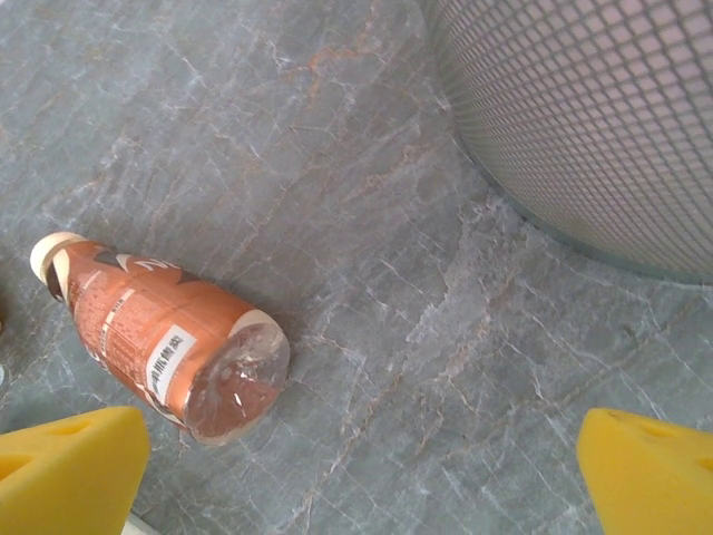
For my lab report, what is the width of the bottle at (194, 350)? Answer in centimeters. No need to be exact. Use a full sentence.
A grasp on the bottle at (194, 350) requires a jaw opening of about 5 cm.
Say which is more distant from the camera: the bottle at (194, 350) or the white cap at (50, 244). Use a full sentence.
Comparing the bottle at (194, 350) with the white cap at (50, 244), the object at greater depth is the white cap.
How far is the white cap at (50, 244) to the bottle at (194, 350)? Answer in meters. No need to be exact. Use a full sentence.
The 3D distance between the white cap at (50, 244) and the bottle at (194, 350) comes to 0.14 m.
